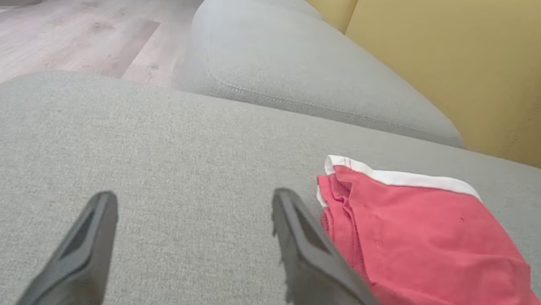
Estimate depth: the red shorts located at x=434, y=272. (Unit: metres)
~0.265 m
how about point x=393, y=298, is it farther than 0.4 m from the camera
no
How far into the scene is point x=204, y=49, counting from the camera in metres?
~0.901 m
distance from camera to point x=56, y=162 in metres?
~0.298 m
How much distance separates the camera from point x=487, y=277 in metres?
~0.278 m
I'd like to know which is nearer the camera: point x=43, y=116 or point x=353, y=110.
point x=43, y=116
